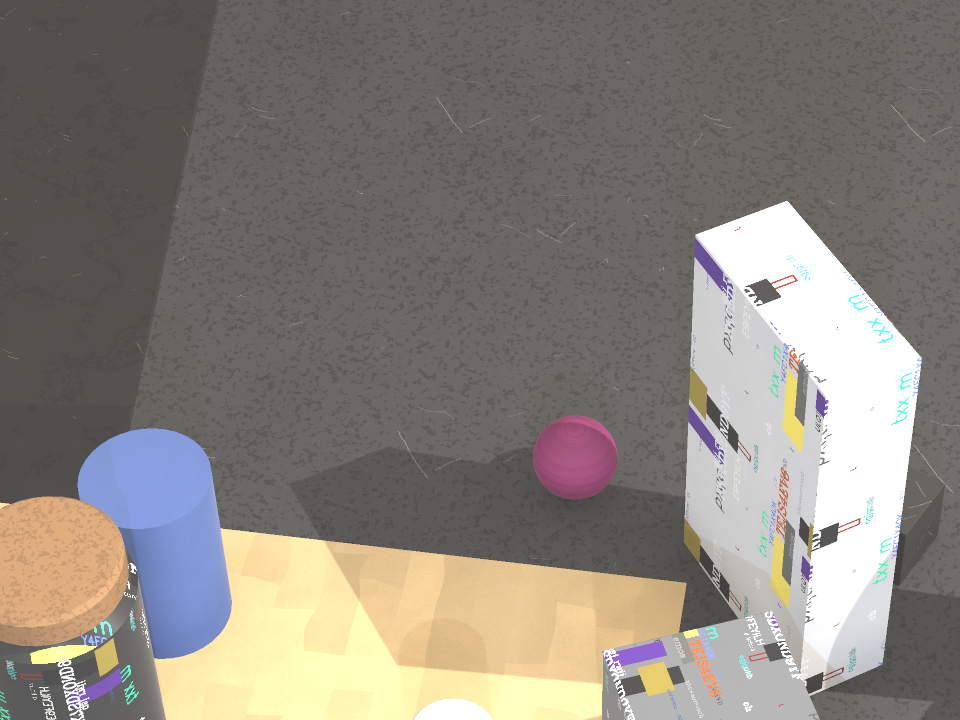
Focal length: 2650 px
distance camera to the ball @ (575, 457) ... 113.1 cm
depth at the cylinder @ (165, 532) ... 104.7 cm
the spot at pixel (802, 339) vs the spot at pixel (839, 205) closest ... The spot at pixel (802, 339)
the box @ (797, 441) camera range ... 98.4 cm
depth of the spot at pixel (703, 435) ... 107.1 cm
